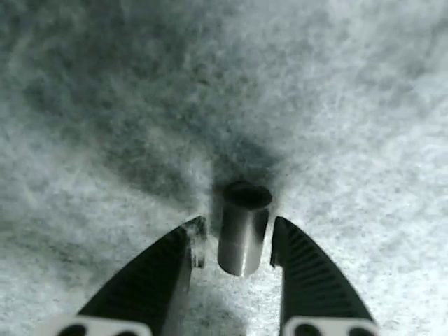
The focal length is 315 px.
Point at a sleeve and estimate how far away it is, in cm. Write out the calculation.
Pixel: (243, 231)
Endpoints: (235, 275), (249, 182)
Apparent size = sqrt((249 - 235)^2 + (275 - 182)^2) = 94 px
Actual size: about 3.5 cm
Depth = focal length * actual size / apparent size = 315 * 3.5 / 94 = 11.7 cm
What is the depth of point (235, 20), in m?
0.088
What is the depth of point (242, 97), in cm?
10.0
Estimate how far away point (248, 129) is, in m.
0.105
